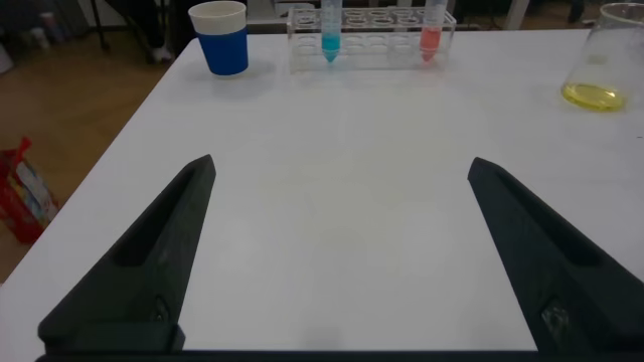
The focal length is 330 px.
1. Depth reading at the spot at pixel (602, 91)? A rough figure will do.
Approximately 389 millimeters.
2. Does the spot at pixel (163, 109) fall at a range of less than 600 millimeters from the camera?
Yes.
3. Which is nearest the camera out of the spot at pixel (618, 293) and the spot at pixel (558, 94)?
That would be the spot at pixel (618, 293).
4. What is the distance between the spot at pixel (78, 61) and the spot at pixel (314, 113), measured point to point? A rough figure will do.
My estimate is 2647 millimeters.
